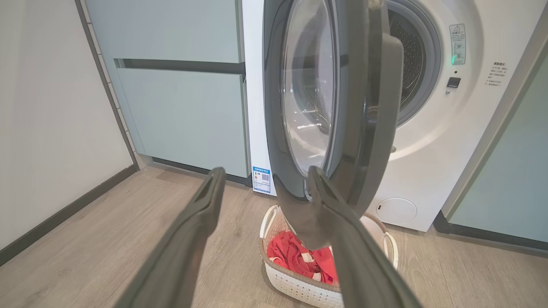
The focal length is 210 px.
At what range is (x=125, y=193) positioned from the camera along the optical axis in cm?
87.5

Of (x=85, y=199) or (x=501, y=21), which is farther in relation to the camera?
(x=85, y=199)

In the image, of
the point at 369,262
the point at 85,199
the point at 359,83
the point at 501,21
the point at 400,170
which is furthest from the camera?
the point at 85,199

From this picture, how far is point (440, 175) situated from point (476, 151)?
97 millimetres

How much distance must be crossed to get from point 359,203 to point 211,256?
0.594m

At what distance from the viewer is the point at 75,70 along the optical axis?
0.695 metres

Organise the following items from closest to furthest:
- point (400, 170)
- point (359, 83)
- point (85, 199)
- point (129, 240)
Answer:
1. point (359, 83)
2. point (400, 170)
3. point (129, 240)
4. point (85, 199)

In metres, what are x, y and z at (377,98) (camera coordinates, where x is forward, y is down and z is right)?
(0.132, -0.031, 0.066)

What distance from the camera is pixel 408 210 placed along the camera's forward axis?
62.6 centimetres

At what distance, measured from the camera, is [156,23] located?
60.7 cm

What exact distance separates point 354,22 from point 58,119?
3.114 feet

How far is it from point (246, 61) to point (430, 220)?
27.81 inches

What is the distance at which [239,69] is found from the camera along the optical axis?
596 mm

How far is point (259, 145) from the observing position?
0.699 m

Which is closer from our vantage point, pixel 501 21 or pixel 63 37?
pixel 501 21

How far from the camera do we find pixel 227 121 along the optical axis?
2.293ft

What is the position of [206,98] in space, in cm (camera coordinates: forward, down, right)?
(68.1, -15.8, -21.3)

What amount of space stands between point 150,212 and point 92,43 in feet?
2.105

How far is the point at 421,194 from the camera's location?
0.584 metres

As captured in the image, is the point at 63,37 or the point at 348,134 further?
the point at 63,37

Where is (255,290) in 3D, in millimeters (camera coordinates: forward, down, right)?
(532, 365, -45)

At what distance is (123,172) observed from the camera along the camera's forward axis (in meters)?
0.946

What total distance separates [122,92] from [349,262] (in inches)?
38.93
